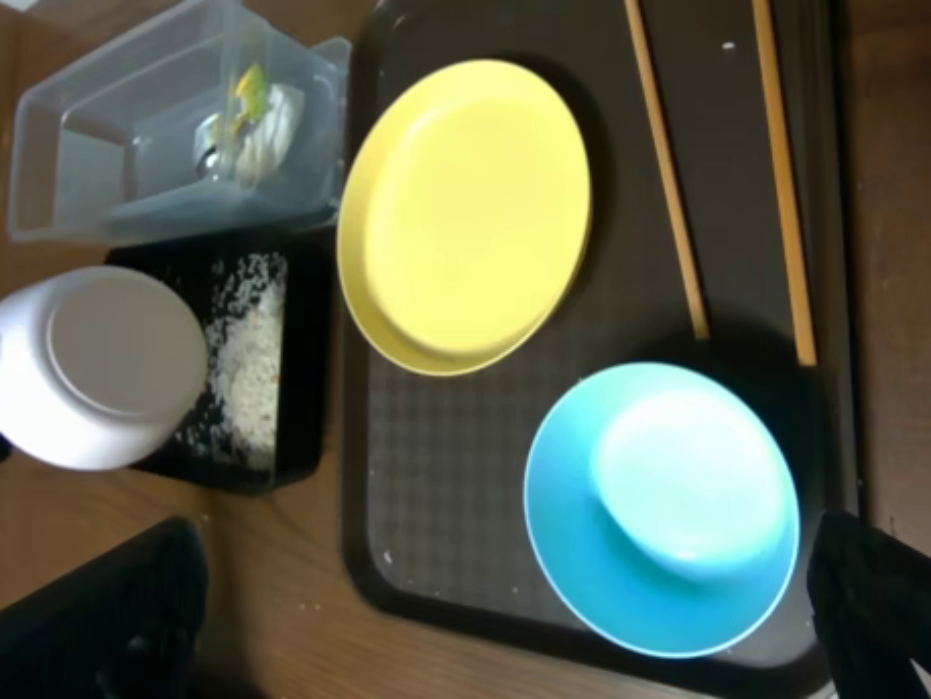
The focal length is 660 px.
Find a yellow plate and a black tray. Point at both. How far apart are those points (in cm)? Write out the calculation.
Yellow plate: at (466, 202), depth ≈ 40.0 cm
Black tray: at (440, 557), depth ≈ 39.1 cm
Difference in the image plane ≈ 21.3 cm
Depth difference = 40.0 − 39.1 = 0.9 cm
Straight-line distance = √(difference in the image plane² + depth difference²) = √(21.3² + 0.9²) = 21.3 cm
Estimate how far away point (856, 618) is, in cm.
8.2
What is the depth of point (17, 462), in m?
0.751
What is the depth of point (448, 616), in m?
0.383
